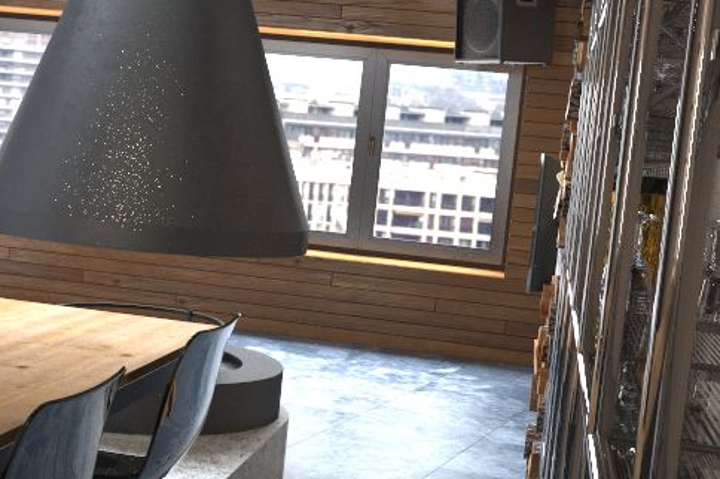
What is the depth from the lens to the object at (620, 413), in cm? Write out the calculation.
Edges: (538, 404), (639, 412)
True span parallel to the image plane ≈ 31.5 cm
Apparent span = sqrt((639 - 538)^2 + (412 - 404)^2) = 101 px
Focal length ≈ 1320 px
Depth = focal length * true span / apparent span = 1320 * 31.5 / 101 = 411.7 cm
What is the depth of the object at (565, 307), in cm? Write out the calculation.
Edges: (542, 313), (650, 313)
True span parallel to the image plane ≈ 33.3 cm
Apparent span = 650 - 542 = 108 px
Depth = focal length * true span / apparent span = 1320 * 33.3 / 108 = 407.0 cm
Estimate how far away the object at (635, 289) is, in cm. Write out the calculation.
Edges: (553, 293), (649, 282)
True span parallel to the image plane ≈ 30.0 cm
Apparent span = sqrt((649 - 553)^2 + (293 - 282)^2) = 97 px
Depth = focal length * true span / apparent span = 1320 * 30.0 / 97 = 408.2 cm
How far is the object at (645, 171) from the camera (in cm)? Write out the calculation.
Edges: (561, 165), (666, 166)
True span parallel to the image plane ≈ 32.2 cm
Apparent span = sqrt((666 - 561)^2 + (166 - 165)^2) = 105 px
Depth = focal length * true span / apparent span = 1320 * 32.2 / 105 = 404.8 cm
